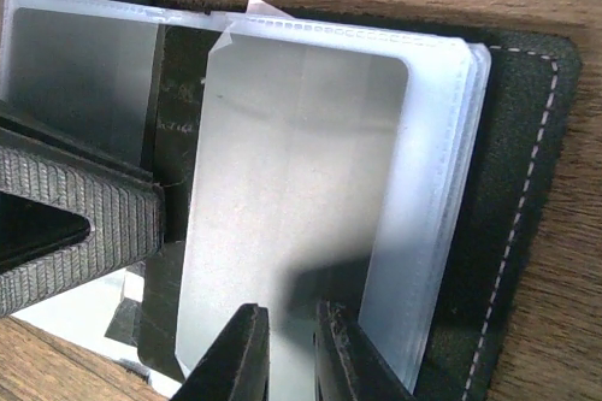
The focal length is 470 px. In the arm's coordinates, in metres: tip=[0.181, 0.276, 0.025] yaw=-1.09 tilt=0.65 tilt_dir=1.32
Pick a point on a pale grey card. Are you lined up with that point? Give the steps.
Pale grey card: pixel (288, 200)
Spot straight below the gripper: (298, 329)
Offset right in the picture ~ -0.001 m
Offset up in the picture ~ 0.026 m
Picture right, in the arm's axes = (cos(yaw), sin(yaw)) = (cos(-1.09), sin(-1.09)) = (0.462, -0.887)
Picture up, in the arm's axes = (-sin(yaw), cos(yaw)) = (0.887, 0.462)
Move = offset right * picture right + offset up * picture up = -0.001 * (0.462, -0.887) + 0.026 * (0.887, 0.462) = (0.023, 0.013) m
Target = tip + move = (0.181, 0.276) + (0.023, 0.013) = (0.204, 0.289) m
Length of the move = sqrt(0.023**2 + 0.013**2) = 0.026 m
Lined up (within 0.02 m)? 0.026 >= 0.02, so no
